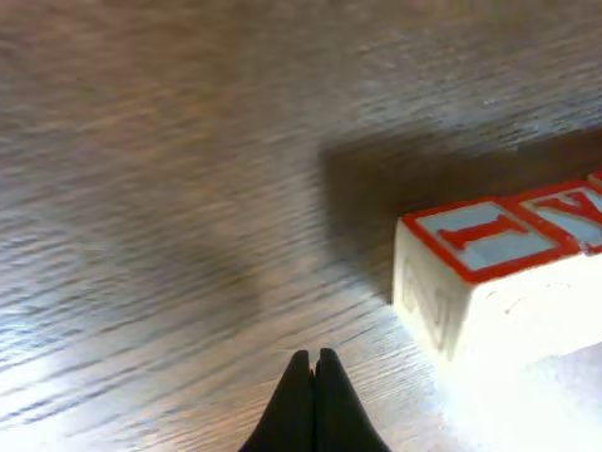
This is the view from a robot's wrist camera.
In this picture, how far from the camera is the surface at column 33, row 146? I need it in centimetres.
7.2 cm
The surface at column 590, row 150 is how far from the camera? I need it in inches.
4.2 in
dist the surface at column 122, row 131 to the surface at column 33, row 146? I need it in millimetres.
15 mm
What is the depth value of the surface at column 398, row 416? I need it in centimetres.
14.4 cm
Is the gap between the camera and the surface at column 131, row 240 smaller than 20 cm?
yes
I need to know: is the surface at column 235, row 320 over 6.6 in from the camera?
no
